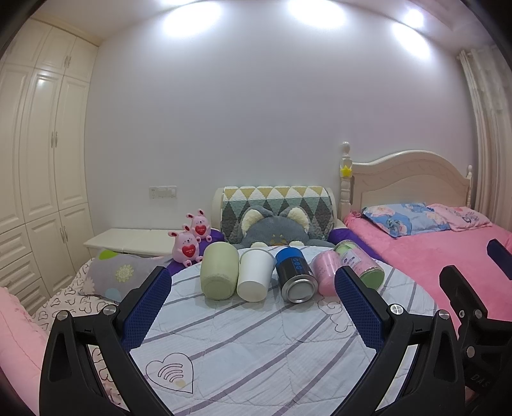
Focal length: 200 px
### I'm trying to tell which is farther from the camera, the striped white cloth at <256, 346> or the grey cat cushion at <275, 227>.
grey cat cushion

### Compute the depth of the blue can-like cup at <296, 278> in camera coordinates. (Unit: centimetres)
30.4

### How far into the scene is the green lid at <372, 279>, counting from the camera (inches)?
11.3

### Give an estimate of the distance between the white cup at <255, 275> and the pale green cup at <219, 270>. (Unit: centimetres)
6.3

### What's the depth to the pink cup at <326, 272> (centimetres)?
31.7

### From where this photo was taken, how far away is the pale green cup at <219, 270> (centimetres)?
32.8

